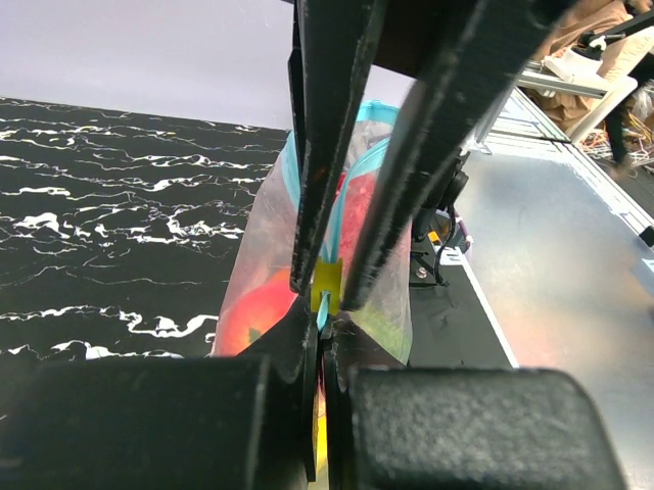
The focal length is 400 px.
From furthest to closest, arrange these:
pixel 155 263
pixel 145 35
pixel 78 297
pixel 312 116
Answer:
pixel 145 35, pixel 155 263, pixel 78 297, pixel 312 116

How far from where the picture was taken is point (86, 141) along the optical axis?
548 mm

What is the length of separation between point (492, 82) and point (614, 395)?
0.50 m

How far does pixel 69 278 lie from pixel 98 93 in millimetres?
384

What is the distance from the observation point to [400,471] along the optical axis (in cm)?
3.0

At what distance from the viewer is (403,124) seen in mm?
87

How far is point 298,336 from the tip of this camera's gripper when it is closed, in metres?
0.05

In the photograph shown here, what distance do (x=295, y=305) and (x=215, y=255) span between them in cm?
35.6

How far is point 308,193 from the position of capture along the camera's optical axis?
0.309 feet

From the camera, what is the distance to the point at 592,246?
2.079ft

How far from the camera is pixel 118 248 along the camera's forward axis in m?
0.43

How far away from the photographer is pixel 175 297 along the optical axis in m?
0.40

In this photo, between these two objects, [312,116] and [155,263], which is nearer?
[312,116]

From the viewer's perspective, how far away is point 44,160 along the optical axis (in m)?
0.50

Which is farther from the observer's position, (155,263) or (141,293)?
(155,263)

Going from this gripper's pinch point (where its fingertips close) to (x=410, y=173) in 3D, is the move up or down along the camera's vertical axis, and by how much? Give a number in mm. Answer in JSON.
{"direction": "up", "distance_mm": 36}

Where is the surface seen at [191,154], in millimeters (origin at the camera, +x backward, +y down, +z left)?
(-577, -137, 199)

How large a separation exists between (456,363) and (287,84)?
526 millimetres

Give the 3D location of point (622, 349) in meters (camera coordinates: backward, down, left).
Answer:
(-0.487, 0.125, -0.364)

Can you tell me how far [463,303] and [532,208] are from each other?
0.987 feet

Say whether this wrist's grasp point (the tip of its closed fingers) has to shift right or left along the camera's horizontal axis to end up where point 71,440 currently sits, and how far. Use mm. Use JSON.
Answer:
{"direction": "left", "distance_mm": 18}

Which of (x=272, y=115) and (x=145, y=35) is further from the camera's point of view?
(x=272, y=115)

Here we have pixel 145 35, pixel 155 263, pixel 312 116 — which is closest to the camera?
pixel 312 116

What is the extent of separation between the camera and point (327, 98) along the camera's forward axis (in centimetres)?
8.2

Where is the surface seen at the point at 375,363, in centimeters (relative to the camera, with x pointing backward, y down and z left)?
(-7.9, 2.3, -0.9)

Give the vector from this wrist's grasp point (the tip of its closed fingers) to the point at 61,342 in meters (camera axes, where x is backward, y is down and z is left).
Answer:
(-0.198, 0.063, 0.233)
